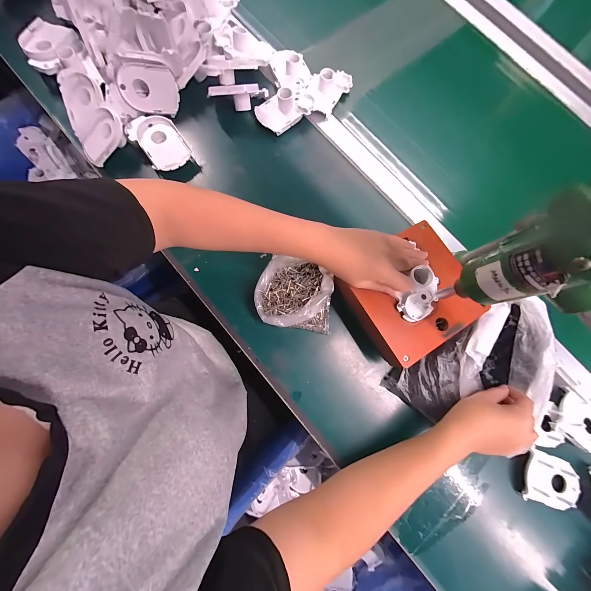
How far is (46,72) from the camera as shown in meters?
0.418

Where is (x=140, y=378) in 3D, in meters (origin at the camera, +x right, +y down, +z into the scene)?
(-0.153, 0.082, 0.250)

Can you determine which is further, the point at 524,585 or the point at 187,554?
the point at 524,585

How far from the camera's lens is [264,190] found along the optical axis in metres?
0.440

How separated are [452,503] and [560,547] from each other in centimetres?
18.5

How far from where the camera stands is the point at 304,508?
0.298 m

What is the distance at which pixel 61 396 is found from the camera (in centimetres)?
20.2

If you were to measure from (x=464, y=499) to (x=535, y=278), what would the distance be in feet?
1.131

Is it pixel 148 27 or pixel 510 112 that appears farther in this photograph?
pixel 510 112

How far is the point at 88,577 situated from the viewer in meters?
0.152

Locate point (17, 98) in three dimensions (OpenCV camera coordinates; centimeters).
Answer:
(-61.2, -43.3, 56.0)

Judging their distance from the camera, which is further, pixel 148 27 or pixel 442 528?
pixel 148 27

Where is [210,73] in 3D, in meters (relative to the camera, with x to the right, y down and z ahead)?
(-0.140, -0.365, 0.419)

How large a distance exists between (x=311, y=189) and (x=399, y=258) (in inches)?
8.61

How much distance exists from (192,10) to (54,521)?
25.22 inches

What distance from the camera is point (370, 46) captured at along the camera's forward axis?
1.912ft

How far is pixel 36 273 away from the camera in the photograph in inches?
7.79

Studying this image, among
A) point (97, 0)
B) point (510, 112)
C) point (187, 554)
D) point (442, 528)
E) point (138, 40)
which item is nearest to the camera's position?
point (187, 554)

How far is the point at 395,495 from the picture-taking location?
0.941ft

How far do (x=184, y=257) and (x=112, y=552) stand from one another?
331 millimetres

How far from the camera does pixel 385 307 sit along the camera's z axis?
332 mm

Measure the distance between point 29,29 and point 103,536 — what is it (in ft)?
2.372

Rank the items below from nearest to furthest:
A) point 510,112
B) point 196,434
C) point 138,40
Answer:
point 196,434, point 138,40, point 510,112
